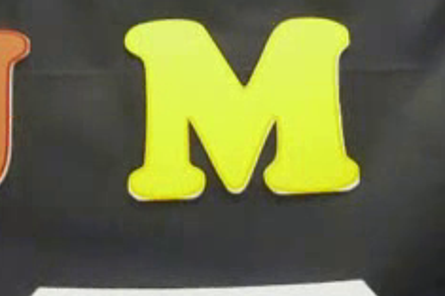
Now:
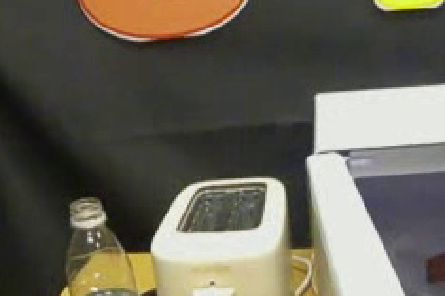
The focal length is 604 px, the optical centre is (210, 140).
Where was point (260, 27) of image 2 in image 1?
[15, 205]
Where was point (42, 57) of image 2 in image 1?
out of view
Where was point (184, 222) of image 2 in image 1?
out of view
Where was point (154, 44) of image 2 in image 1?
out of view
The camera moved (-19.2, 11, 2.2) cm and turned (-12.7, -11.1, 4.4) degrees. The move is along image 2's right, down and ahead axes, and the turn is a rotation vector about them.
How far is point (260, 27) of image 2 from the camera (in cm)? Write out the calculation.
In image 1: (15, 205)
Lens distortion: too large to triangulate
Depth: about 84.4 cm
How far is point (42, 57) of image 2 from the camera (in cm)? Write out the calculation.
In image 1: out of view, so can't triangulate
Depth: about 84.6 cm
